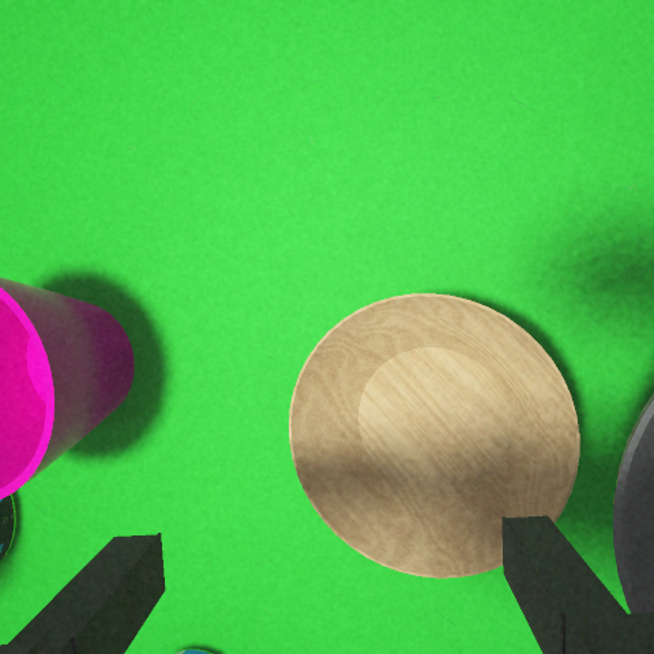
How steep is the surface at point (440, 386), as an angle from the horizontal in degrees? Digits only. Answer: 0
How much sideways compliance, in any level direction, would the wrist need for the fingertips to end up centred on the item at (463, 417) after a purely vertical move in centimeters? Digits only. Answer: 1.6
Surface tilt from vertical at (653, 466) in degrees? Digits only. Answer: 38
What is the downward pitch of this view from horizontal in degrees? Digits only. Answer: 71
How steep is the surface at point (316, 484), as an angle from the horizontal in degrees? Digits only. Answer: 50
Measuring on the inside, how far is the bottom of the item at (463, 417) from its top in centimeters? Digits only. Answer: 2.2
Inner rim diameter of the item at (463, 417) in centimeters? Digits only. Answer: 10.4
